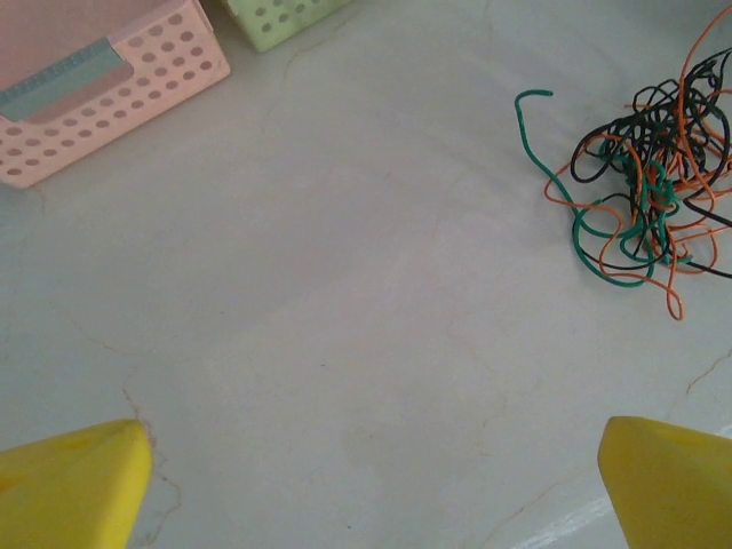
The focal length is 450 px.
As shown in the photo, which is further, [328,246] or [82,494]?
[328,246]

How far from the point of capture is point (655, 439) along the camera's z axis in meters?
0.08

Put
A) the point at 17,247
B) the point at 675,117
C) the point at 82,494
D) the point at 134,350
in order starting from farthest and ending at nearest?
the point at 17,247, the point at 134,350, the point at 675,117, the point at 82,494

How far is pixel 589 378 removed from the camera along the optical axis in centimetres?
27.1

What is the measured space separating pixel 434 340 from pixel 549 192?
0.13m

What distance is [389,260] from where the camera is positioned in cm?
30.4

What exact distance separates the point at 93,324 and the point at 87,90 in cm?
15.8

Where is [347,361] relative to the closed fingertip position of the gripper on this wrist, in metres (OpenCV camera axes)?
(-0.014, 0.022, 0.196)

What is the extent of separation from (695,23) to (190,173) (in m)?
0.39

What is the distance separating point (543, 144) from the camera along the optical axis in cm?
31.3

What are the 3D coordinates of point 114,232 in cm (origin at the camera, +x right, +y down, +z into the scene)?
(-18.7, -3.1, 33.2)

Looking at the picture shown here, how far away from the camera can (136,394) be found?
0.981 feet

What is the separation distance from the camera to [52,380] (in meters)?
0.31

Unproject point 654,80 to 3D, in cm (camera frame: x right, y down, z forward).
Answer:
(20.5, -13.8, 31.7)

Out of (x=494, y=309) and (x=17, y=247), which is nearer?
(x=494, y=309)

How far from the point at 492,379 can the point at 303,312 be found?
12.8cm

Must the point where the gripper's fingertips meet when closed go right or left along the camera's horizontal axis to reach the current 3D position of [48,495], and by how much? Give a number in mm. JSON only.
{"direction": "left", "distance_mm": 50}

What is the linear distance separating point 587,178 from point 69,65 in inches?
13.29

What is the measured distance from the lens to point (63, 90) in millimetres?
279

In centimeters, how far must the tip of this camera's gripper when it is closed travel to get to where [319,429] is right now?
20.0

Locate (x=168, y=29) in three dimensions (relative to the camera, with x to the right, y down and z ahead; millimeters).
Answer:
(-127, -157, 286)

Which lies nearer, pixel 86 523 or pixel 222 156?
pixel 86 523

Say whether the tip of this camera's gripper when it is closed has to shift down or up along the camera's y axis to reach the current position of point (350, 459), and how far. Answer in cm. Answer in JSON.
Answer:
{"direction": "down", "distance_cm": 7.8}

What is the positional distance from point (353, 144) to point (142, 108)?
0.16m

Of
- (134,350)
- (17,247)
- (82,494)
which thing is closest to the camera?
(82,494)

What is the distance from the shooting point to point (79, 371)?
0.31 m

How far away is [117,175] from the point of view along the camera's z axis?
0.34 metres
